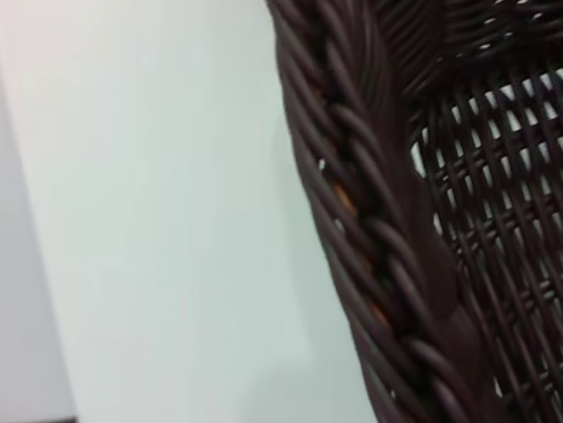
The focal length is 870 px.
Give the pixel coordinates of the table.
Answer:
(166, 247)

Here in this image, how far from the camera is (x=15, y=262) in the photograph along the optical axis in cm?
35.8

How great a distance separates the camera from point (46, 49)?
37.3 cm

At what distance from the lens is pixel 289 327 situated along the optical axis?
1.109ft

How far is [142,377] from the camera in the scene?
332mm

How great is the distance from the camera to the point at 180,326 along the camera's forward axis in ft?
1.110

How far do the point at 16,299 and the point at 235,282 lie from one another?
3.47 inches

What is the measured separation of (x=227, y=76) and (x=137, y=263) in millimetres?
89

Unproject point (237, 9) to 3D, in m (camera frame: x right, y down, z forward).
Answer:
(-0.019, -0.088, 0.383)

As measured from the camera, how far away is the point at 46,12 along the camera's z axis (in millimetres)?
380

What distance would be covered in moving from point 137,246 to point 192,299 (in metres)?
0.031

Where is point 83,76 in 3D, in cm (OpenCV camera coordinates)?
(-8.3, -5.7, 37.0)

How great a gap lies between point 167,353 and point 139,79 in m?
0.117

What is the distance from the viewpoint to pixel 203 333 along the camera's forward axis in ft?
1.107

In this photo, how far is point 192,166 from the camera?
359 mm
